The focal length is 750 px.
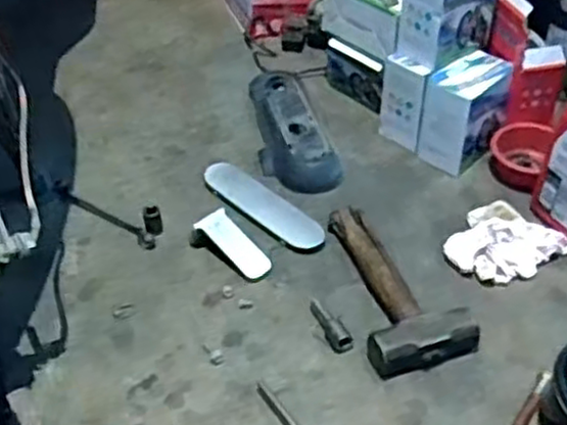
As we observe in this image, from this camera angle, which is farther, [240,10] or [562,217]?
[240,10]

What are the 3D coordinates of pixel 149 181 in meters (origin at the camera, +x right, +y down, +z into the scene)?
(-0.202, -0.047, 1.137)

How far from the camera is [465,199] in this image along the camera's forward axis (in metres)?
1.11

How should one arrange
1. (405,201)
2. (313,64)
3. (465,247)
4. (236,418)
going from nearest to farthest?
(236,418) → (465,247) → (405,201) → (313,64)

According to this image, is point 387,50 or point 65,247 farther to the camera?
point 387,50

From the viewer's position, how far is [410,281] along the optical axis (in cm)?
97.9

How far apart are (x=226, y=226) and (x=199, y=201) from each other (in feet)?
0.36

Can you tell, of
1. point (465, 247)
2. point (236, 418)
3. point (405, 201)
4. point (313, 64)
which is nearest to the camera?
point (236, 418)

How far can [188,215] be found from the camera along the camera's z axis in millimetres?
1082

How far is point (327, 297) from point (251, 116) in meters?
0.43

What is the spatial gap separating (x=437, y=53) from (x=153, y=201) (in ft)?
1.53

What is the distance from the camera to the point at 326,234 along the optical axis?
1.03 metres

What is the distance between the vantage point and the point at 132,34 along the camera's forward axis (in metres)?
1.52

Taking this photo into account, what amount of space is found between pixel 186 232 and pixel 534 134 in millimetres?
534

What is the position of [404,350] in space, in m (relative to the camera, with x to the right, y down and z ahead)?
(0.135, 0.155, 0.831)

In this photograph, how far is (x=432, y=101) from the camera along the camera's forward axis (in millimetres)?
1097

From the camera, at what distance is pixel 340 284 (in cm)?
96.6

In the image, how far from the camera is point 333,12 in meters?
1.25

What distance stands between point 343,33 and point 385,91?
135 mm

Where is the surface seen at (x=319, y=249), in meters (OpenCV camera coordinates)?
(0.049, 0.051, 1.012)

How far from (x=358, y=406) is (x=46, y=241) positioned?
48.3 cm

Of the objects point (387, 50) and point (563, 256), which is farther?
point (387, 50)

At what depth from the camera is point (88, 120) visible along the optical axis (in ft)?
4.14
